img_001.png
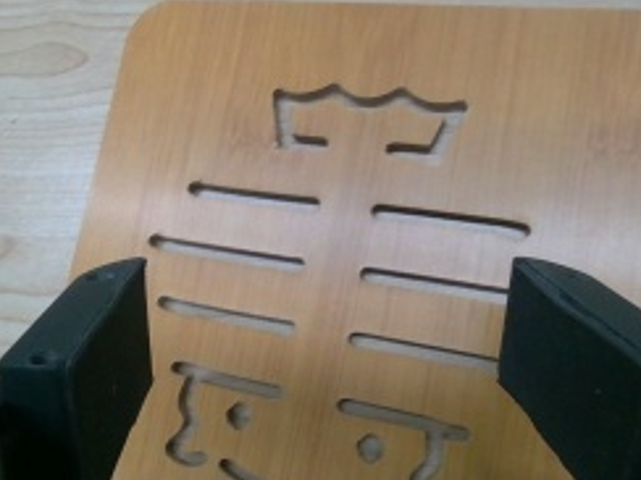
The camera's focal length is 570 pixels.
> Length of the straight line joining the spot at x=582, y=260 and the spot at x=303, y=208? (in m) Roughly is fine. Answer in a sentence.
I get 0.06 metres.
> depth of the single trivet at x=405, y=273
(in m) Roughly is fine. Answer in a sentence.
That's 0.13 metres.
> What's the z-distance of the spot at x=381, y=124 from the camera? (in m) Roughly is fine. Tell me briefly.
0.14 metres.
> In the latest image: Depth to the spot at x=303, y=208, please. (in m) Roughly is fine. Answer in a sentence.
The camera is 0.14 metres from the spot at x=303, y=208.
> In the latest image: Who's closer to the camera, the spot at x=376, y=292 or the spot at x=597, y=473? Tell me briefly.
Closer: the spot at x=597, y=473
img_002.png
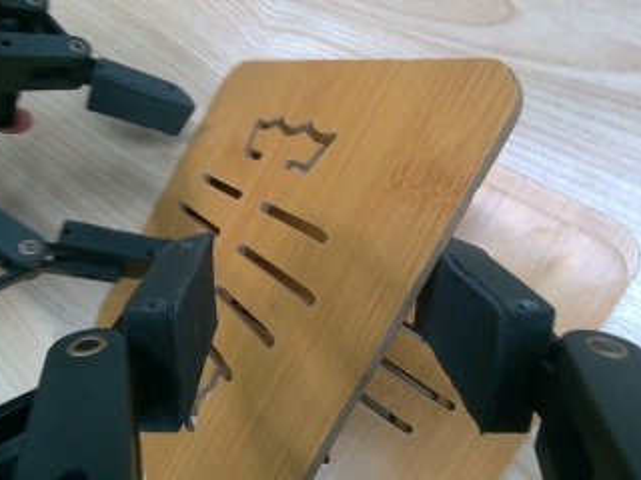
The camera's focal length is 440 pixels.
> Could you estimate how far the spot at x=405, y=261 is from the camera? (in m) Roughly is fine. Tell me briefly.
Roughly 0.08 metres.
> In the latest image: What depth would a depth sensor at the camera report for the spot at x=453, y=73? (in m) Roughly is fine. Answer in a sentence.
I'd estimate 0.09 metres.
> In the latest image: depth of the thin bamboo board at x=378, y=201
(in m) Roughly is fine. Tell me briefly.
0.09 metres from the camera.
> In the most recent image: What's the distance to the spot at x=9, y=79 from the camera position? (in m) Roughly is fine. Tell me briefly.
Looks like 0.14 metres.
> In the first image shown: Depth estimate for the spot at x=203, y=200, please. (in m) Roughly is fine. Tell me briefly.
Around 0.15 metres.
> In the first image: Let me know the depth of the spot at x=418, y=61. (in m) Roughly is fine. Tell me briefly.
About 0.14 metres from the camera.
